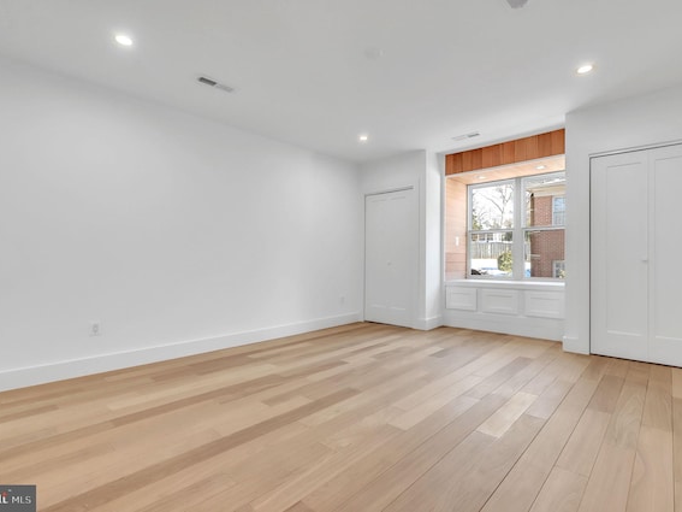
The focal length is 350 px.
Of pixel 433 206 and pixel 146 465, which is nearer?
pixel 146 465

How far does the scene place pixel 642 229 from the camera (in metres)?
3.53

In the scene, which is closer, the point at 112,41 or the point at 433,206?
the point at 112,41

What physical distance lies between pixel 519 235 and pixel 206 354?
4580mm

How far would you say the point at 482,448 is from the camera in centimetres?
192

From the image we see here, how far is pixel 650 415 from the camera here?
2.35 meters

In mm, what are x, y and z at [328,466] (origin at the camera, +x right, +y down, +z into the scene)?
(-61, 1047, 1744)

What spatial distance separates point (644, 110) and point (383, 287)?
148 inches

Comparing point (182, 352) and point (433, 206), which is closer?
point (182, 352)

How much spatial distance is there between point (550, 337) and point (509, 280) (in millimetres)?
1076

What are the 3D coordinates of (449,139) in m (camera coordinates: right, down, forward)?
(1.46, -1.57, 4.74)

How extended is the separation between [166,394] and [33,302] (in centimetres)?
138

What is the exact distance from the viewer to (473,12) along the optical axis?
7.58 ft

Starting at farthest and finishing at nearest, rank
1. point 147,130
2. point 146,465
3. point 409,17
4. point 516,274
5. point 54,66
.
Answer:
point 516,274 → point 147,130 → point 54,66 → point 409,17 → point 146,465

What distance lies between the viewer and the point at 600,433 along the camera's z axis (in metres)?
2.10

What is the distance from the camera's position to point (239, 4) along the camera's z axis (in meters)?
2.23

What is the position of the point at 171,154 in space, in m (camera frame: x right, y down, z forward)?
(-1.81, -1.08, 3.73)

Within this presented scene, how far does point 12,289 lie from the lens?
9.12ft

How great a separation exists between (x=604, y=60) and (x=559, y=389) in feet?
8.79

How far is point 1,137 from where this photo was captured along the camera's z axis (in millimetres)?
2761

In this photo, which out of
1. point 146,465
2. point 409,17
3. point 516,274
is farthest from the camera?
point 516,274

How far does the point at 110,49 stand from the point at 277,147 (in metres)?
2.25

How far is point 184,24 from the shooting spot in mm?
2414
